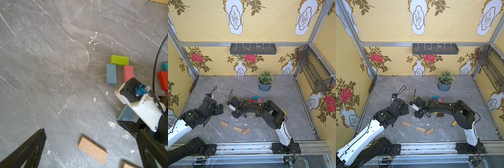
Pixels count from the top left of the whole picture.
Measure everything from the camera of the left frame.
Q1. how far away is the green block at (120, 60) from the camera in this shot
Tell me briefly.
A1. It's roughly 313 mm from the lens.

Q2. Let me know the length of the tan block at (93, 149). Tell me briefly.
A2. Around 79 mm, longest side.

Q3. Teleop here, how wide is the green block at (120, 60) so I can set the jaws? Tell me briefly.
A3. I'd say 34 mm.

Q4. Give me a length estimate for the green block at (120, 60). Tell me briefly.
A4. It comes to about 64 mm.

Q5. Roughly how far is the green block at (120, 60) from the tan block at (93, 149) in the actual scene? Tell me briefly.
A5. About 256 mm, straight-line.

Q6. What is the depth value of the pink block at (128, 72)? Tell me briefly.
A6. Close to 305 mm.

